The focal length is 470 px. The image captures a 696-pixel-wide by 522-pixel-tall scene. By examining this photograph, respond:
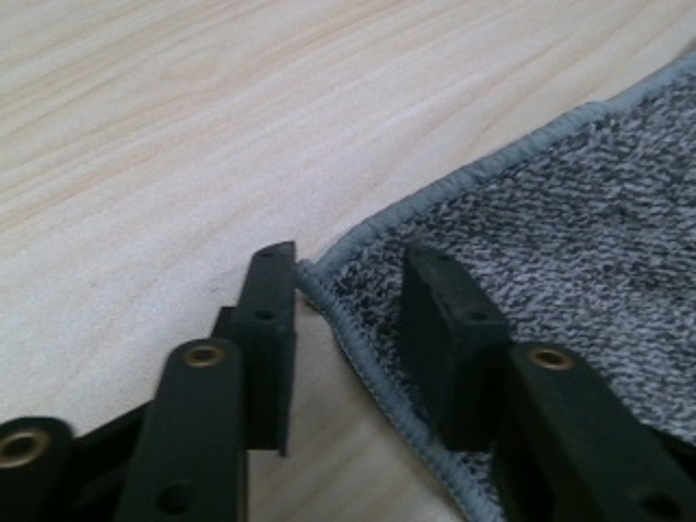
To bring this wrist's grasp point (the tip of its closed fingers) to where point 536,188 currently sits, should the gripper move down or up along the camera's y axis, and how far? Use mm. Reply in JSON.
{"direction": "up", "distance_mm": 24}

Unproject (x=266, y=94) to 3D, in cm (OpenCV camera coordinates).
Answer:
(-2.4, -4.9, 13.7)

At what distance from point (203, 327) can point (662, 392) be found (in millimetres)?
98

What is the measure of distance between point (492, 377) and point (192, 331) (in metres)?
0.069

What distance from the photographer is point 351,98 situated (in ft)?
0.460

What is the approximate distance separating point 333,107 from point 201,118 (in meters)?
0.038

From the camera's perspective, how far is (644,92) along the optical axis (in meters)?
0.139

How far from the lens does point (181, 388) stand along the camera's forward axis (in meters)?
0.063

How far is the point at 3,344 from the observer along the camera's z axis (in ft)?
0.339

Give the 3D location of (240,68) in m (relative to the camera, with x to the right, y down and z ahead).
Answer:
(-0.033, -0.058, 0.140)

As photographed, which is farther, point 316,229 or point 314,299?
point 316,229

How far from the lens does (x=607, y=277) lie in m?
0.106

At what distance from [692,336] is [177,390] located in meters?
0.103

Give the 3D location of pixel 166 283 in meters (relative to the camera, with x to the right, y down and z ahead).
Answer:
(-0.045, 0.006, 0.113)

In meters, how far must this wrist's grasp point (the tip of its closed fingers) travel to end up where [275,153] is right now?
0.046

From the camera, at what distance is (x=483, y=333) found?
0.073m

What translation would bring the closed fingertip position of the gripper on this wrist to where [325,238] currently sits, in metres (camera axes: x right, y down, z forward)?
(-0.007, -0.013, 0.009)

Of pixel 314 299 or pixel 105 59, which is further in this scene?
pixel 105 59

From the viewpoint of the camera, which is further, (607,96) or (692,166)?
(607,96)

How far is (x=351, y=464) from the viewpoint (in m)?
0.104

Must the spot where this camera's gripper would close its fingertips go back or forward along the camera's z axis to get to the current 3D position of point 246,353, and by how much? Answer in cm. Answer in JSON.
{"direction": "back", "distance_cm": 4.1}

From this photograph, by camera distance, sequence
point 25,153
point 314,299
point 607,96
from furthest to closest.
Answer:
point 607,96, point 25,153, point 314,299

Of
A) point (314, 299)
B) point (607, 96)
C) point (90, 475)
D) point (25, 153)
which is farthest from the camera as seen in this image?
point (607, 96)

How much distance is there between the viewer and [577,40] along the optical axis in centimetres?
15.9

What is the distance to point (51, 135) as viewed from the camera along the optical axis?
124 millimetres

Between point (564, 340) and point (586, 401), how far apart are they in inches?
1.56

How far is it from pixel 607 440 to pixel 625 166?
3.31 inches
